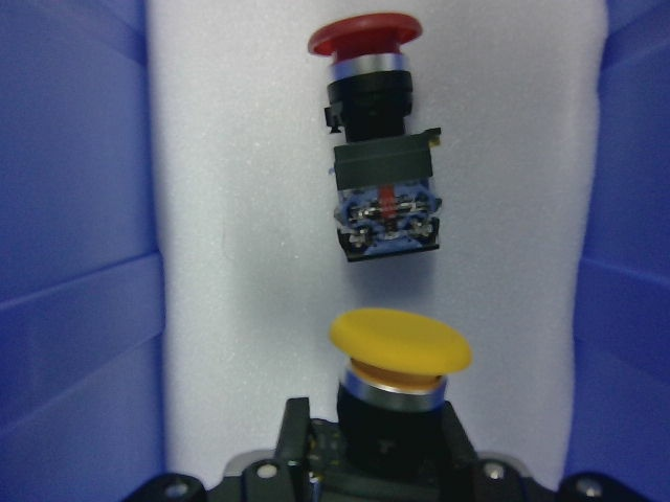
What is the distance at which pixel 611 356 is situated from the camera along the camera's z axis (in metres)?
0.17

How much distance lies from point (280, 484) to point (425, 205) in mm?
97

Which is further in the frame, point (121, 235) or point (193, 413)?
point (193, 413)

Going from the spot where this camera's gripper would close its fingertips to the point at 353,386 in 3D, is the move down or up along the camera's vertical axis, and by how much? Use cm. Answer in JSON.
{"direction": "up", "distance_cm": 2.1}

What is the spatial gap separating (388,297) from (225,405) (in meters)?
0.08

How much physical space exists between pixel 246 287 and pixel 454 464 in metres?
0.11

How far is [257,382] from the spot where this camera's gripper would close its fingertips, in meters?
0.06

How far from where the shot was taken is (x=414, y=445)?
128 millimetres

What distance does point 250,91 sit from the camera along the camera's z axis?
0.615 feet

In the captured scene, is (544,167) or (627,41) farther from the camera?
(544,167)

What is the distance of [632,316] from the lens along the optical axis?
0.525ft

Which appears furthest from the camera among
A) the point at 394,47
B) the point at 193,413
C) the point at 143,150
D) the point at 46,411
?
the point at 193,413

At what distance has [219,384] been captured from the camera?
0.667ft

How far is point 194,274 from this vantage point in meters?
0.20

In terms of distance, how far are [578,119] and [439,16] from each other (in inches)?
2.59

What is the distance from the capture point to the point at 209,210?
19.4 cm

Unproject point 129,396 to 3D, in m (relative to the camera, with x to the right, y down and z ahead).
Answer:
(-0.075, 0.052, 0.174)

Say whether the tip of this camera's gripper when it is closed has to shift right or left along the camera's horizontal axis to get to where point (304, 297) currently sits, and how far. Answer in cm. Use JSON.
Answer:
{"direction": "left", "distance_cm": 2.6}

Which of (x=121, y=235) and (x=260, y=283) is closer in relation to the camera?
(x=121, y=235)

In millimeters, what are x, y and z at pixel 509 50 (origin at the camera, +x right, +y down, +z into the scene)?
(64, -76, 182)

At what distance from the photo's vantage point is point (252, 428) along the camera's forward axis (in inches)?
8.10

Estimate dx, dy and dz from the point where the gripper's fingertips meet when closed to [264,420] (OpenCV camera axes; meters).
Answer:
(-0.043, 0.014, 0.045)

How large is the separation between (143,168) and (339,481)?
0.13 meters

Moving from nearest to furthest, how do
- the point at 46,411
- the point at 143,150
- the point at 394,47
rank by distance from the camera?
the point at 46,411, the point at 394,47, the point at 143,150

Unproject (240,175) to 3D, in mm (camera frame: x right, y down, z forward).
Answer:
(-39, -31, 192)

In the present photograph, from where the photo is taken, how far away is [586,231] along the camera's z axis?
189 mm

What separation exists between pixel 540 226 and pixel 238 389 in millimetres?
140
